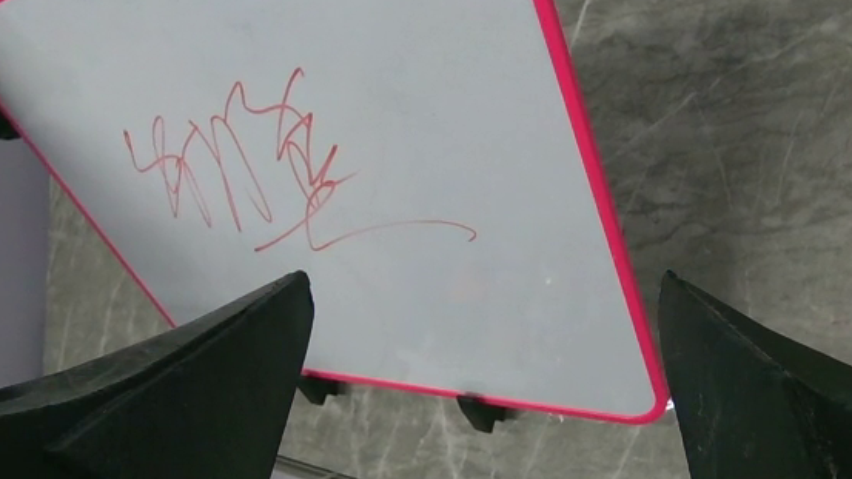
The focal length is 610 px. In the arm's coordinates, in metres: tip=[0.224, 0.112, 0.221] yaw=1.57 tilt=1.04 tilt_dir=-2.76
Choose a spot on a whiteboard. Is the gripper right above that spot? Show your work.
Whiteboard: at (368, 33)
Going straight down, the gripper lands at: (706, 267)
Gap right in the picture: about -0.090 m
Gap up in the picture: about 0.096 m
Picture right, in the arm's axes = (cos(yaw), sin(yaw)) = (cos(1.57), sin(1.57)) = (0.001, 1.000)
Picture up, in the arm's axes = (-sin(yaw), cos(yaw)) = (-1.000, 0.001)
Move = gap right * picture right + gap up * picture up = -0.090 * (0.001, 1.000) + 0.096 * (-1.000, 0.001) = (-0.096, -0.090) m
New position = tip + move = (0.224, 0.112) + (-0.096, -0.090) = (0.128, 0.022) m
Length of the move = sqrt((-0.096)^2 + (-0.090)^2) = 0.132 m
Lined up (within 0.02 m)? 0.132 >= 0.02, so no
